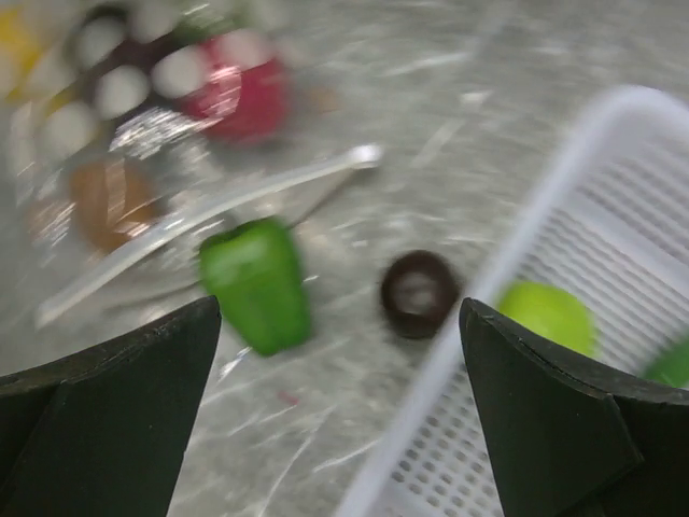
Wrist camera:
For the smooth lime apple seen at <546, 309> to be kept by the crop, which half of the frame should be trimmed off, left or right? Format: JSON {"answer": "left"}
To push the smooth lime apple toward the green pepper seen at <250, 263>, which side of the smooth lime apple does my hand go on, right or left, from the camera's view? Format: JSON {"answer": "right"}
